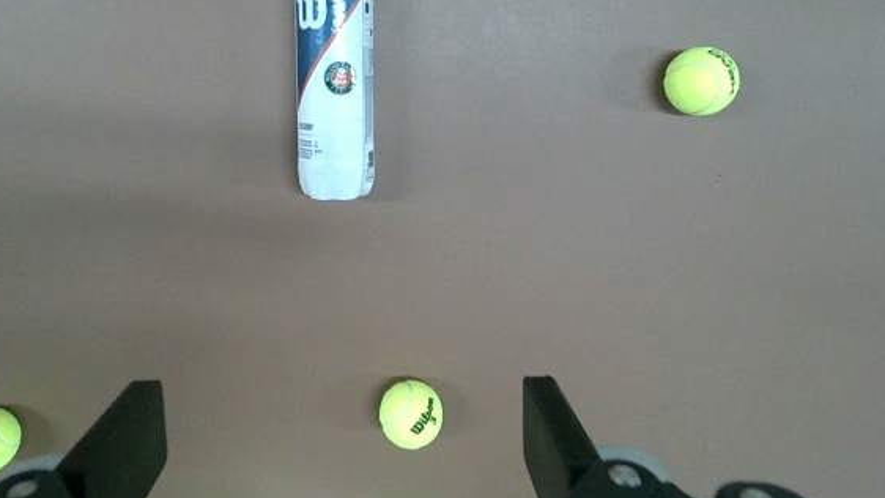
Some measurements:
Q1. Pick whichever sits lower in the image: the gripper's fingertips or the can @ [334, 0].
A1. In the image, the gripper's fingertips appear lower than the can @ [334, 0].

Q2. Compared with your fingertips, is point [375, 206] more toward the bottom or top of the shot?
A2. Point [375, 206] is nearer the top of the shot than the fingertips.

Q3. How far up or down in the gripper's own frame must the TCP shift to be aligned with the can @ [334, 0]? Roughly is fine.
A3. Shift 0.16 m up.

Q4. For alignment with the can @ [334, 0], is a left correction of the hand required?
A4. Yes.

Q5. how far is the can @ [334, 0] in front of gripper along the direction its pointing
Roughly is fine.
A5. It's 0.40 m.

